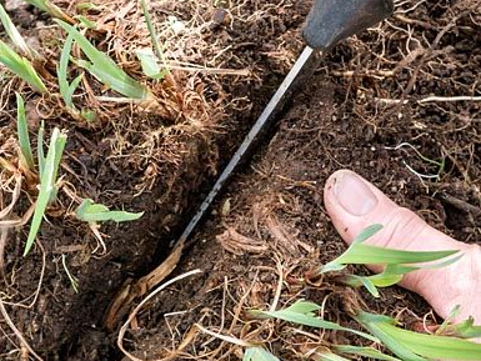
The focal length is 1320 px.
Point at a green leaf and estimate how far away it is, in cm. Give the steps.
Position in the image: (387, 256)
Edge pixels: (325, 264), (457, 257)
Size in the image = sqrt((457 - 325)**2 + (264 - 257)**2) = 132 px
Actual size ~ 6.3 cm
Depth = focal length * actual size / size in the image = 1320 * 6.3 / 132 = 63.0 cm
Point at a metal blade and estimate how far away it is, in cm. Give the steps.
Position in the image: (254, 135)
Edge pixels: (176, 245), (314, 50)
Size in the image = sqrt((314 - 176)**2 + (245 - 50)**2) = 239 px
Actual size ~ 13.1 cm
Depth = focal length * actual size / size in the image = 1320 * 13.1 / 239 = 72.4 cm
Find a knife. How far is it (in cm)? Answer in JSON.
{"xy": [319, 34], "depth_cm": 65.8}
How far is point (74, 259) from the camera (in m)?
0.711
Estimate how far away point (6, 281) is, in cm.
72.4
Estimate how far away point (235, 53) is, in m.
0.723
